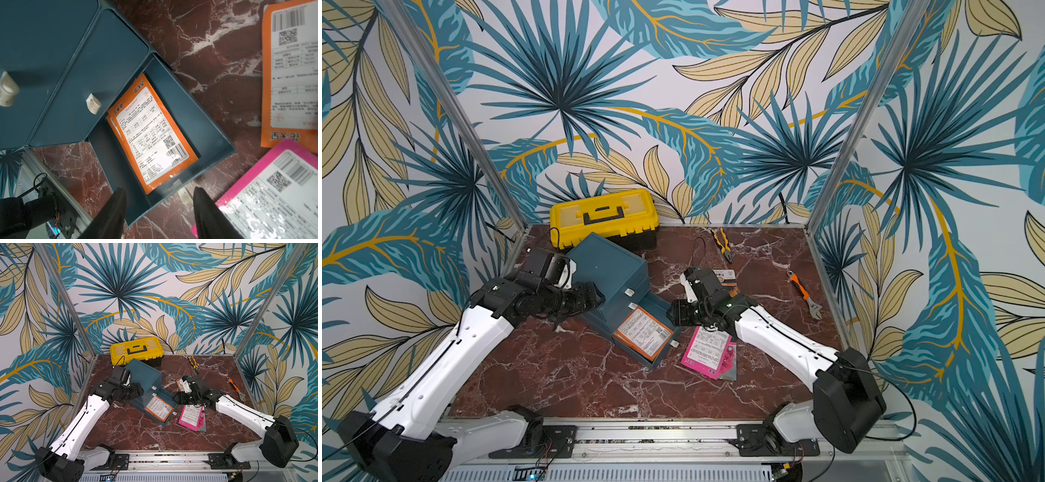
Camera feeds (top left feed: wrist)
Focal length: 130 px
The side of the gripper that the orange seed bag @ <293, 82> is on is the right.
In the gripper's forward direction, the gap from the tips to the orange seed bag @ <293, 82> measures 9.8 cm.
